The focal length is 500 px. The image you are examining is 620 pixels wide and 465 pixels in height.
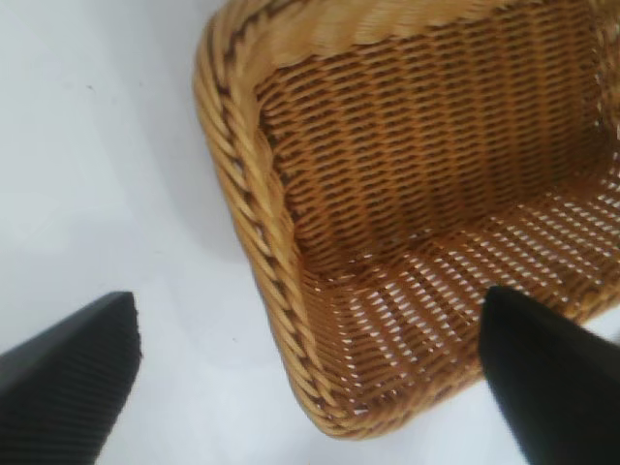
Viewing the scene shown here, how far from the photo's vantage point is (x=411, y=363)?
0.800 feet

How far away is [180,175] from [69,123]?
0.055m

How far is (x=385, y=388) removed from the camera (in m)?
0.231

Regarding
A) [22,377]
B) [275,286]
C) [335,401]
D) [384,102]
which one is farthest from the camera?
[384,102]

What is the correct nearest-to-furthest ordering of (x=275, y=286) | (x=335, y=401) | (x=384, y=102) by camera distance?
1. (x=275, y=286)
2. (x=335, y=401)
3. (x=384, y=102)

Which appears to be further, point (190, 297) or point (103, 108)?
point (190, 297)

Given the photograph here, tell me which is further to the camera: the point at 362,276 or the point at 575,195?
the point at 575,195

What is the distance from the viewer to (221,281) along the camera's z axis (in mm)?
277

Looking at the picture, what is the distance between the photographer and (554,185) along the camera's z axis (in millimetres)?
335

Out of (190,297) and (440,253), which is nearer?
(190,297)

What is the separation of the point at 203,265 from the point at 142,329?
4.6 cm

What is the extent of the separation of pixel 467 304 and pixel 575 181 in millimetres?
135

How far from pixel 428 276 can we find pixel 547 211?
9.5 centimetres

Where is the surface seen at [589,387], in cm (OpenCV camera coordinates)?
(4.4, 2.7, 8.2)

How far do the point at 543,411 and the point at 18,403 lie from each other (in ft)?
0.301

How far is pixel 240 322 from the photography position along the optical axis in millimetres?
290

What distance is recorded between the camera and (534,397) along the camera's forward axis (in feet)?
0.331

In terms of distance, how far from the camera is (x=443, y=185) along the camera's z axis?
30.1cm

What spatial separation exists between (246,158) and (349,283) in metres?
0.145

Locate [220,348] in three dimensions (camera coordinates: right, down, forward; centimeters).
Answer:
(-5.5, 7.5, 29.1)

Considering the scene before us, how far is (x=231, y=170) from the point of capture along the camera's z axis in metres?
0.167

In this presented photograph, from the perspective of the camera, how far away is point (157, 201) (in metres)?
0.253

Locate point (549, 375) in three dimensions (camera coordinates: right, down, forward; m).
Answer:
(0.044, 0.029, 0.095)
